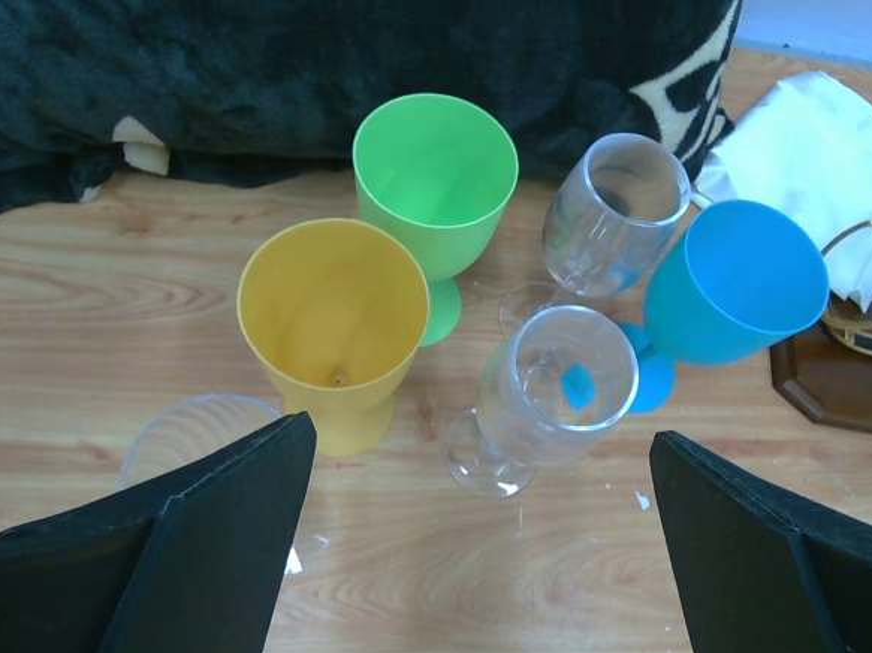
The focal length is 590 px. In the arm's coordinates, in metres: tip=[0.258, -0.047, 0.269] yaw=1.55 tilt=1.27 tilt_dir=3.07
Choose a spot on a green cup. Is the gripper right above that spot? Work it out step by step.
Green cup: pixel (436, 160)
Spot straight below the gripper: (412, 540)
Error right in the picture ≈ -0.010 m, after correcting for the viewing angle (in raw pixels, the point is right of the landing spot)
Error up in the picture ≈ 0.203 m
Picture right, in the arm's axes = (cos(yaw), sin(yaw)) = (cos(1.55), sin(1.55)) = (0.021, 1.000)
Picture up, in the arm's axes = (-sin(yaw), cos(yaw)) = (-1.000, 0.021)
Move = error right × picture right + error up × picture up = -0.010 × (0.021, 1.000) + 0.203 × (-1.000, 0.021) = (-0.203, -0.006) m
Target = tip + move = (0.258, -0.047) + (-0.203, -0.006) = (0.055, -0.053) m
Distance to move = √((-0.203)² + (-0.006)²) = 0.203 m
Lined up (within 0.02 m)? 0.203 ≥ 0.02, so no
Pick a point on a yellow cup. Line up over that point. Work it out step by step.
Yellow cup: pixel (332, 295)
Spot straight below the gripper: (412, 540)
Error right in the picture ≈ -0.059 m
Error up in the picture ≈ 0.115 m
Picture right, in the arm's axes = (cos(yaw), sin(yaw)) = (cos(1.55), sin(1.55)) = (0.021, 1.000)
Picture up, in the arm's axes = (-sin(yaw), cos(yaw)) = (-1.000, 0.021)
Move = error right × picture right + error up × picture up = -0.059 × (0.021, 1.000) + 0.115 × (-1.000, 0.021) = (-0.116, -0.057) m
Target = tip + move = (0.258, -0.047) + (-0.116, -0.057) = (0.142, -0.104) m
Distance to move = √((-0.116)² + (-0.057)²) = 0.129 m
Lined up before moving (within 0.02 m)? 0.129 ≥ 0.02, so no
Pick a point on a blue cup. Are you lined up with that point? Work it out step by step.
Blue cup: pixel (741, 284)
Spot straight below the gripper: (412, 540)
Error right in the picture ≈ 0.180 m
Error up in the picture ≈ 0.145 m
Picture right, in the arm's axes = (cos(yaw), sin(yaw)) = (cos(1.55), sin(1.55)) = (0.021, 1.000)
Picture up, in the arm's axes = (-sin(yaw), cos(yaw)) = (-1.000, 0.021)
Move = error right × picture right + error up × picture up = 0.180 × (0.021, 1.000) + 0.145 × (-1.000, 0.021) = (-0.141, 0.183) m
Target = tip + move = (0.258, -0.047) + (-0.141, 0.183) = (0.117, 0.136) m
Distance to move = √((-0.141)² + 0.183²) = 0.231 m
Lined up (within 0.02 m)? 0.231 ≥ 0.02, so no
